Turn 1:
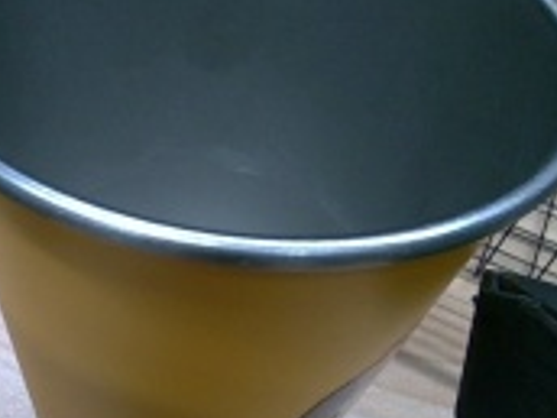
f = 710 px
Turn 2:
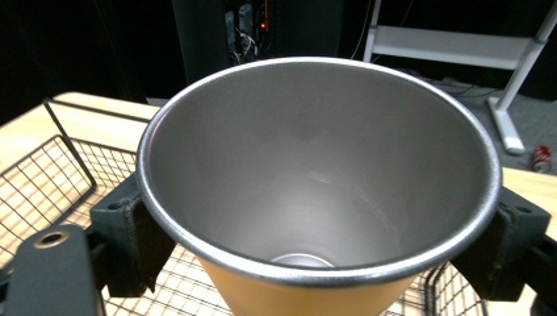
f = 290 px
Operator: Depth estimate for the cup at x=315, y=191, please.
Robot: Roughly 4.9 in from the viewpoint.
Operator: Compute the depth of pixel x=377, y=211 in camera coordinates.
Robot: About 4.1 in.
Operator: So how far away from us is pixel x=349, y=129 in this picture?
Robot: Pixel x=349, y=129 sits about 4.0 in away.
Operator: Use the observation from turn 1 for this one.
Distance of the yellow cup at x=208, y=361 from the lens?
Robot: Approximately 3.3 in.
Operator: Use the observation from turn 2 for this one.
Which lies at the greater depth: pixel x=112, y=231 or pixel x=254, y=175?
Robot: That's pixel x=254, y=175.
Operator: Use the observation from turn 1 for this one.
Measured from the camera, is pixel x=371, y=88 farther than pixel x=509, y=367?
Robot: Yes.
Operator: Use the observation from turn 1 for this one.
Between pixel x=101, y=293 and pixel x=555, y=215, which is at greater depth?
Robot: Farther: pixel x=555, y=215
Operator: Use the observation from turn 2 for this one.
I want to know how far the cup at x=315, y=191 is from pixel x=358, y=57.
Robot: Looks like 75.1 in.
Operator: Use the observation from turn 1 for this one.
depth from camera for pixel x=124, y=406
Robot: It's roughly 3.8 in from the lens.
